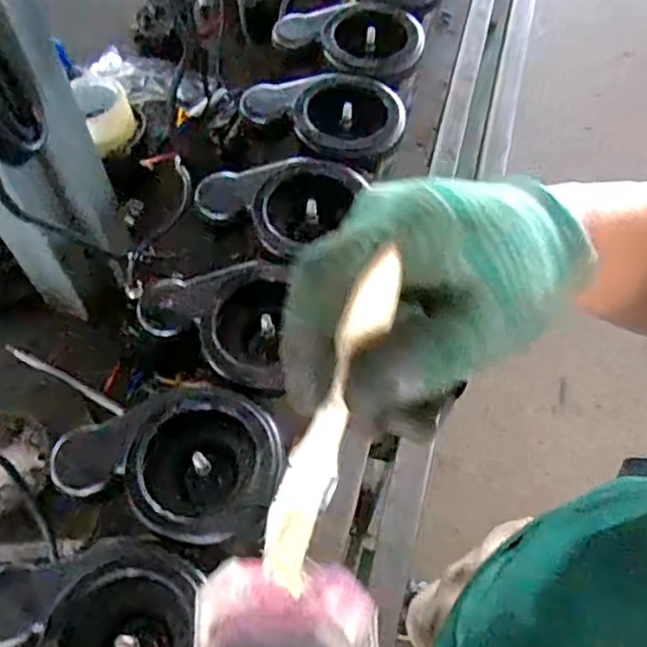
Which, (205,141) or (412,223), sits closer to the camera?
(412,223)

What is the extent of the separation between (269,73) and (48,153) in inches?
19.87

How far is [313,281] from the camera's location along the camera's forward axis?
208 mm

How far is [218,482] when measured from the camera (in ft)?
1.50

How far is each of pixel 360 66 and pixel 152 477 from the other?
469 mm

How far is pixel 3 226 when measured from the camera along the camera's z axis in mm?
578

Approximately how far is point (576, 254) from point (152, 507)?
0.34m

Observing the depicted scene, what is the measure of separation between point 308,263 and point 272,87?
48.6 cm

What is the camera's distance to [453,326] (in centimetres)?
22.1

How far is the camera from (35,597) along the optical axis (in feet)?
1.37

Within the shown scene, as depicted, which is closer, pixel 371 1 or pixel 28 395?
pixel 28 395

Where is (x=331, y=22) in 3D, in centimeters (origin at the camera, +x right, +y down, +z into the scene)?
(0.9, -34.6, 71.0)

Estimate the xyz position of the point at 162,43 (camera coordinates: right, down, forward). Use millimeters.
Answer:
(-223, -387, 855)

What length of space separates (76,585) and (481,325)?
34.4cm

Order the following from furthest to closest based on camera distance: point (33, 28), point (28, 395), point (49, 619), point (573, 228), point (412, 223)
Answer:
point (28, 395), point (33, 28), point (49, 619), point (573, 228), point (412, 223)

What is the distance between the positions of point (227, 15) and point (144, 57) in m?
0.15

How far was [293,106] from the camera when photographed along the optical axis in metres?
0.62

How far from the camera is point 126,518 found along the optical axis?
437 mm

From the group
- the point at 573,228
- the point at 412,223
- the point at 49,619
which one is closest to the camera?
the point at 412,223

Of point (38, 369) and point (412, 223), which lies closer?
point (412, 223)

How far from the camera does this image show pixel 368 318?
211 mm

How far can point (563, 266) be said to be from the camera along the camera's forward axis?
0.23 m

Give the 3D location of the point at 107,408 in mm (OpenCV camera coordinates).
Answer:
(-229, 90, 656)
